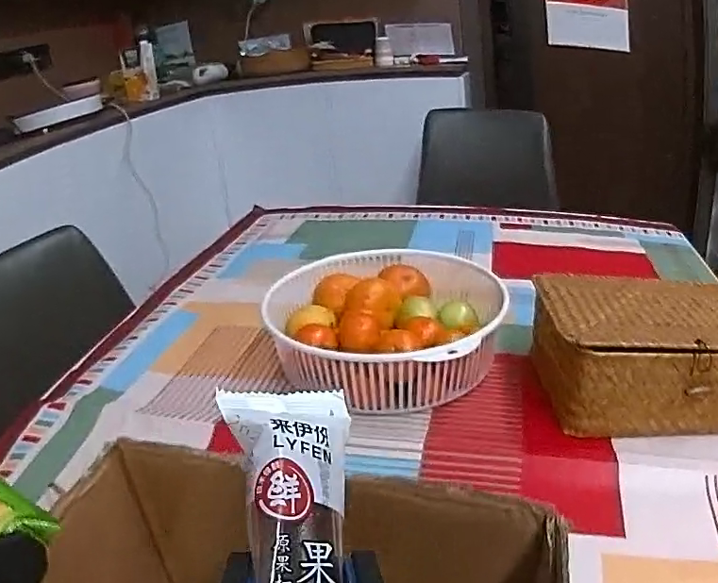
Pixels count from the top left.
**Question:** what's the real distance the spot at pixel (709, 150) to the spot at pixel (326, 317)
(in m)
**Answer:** Approx. 1.98 m

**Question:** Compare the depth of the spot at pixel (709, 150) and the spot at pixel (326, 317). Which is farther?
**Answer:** The spot at pixel (709, 150)

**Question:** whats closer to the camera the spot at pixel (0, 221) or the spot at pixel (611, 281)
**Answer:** The spot at pixel (611, 281)

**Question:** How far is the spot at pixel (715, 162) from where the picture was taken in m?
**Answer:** Approx. 1.92 m

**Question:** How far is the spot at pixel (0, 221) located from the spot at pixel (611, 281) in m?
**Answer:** Approx. 1.16 m

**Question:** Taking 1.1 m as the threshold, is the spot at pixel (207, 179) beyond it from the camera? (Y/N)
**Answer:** Y

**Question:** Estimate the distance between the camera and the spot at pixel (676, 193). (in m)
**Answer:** Approx. 2.18 m

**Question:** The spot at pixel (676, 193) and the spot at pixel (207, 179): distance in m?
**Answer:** Approx. 1.87 m

